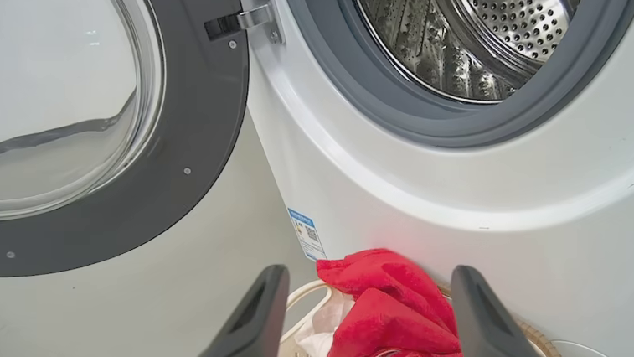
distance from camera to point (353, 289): 48.8 centimetres
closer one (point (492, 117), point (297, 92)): point (492, 117)
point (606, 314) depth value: 32.2 centimetres
